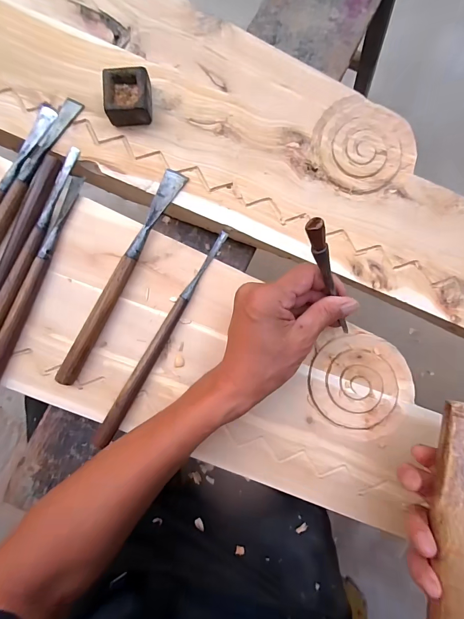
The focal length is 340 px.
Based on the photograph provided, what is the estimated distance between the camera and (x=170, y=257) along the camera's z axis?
1.220 ft

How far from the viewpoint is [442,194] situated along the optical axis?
36.6cm

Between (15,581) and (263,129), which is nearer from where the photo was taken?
(15,581)

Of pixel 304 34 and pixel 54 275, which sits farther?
pixel 304 34

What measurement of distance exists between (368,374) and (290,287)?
15.0 centimetres

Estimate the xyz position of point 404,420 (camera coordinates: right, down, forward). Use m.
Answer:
(0.178, 0.114, 0.348)

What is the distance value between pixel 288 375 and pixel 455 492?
0.151 meters

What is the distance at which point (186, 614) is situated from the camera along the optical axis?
0.326 meters

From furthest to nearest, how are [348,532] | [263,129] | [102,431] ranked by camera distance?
1. [348,532]
2. [263,129]
3. [102,431]

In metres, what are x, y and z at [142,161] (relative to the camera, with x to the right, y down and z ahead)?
(-0.099, -0.163, 0.373)

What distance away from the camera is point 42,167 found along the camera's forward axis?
0.370m

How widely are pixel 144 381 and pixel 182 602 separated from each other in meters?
0.223

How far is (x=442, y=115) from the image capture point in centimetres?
109.2

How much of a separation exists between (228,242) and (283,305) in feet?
0.606

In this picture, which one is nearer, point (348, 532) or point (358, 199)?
point (358, 199)

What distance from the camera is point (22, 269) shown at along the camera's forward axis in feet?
1.175

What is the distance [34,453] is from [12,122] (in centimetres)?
38.8

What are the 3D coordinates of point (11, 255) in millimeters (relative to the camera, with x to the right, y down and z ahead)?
(-235, -57, 360)

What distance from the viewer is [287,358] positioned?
0.282 metres

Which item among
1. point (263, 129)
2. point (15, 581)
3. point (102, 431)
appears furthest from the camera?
point (263, 129)

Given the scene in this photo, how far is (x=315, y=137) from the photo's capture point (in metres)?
0.373

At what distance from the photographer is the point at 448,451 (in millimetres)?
268

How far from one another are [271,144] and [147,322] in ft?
0.781
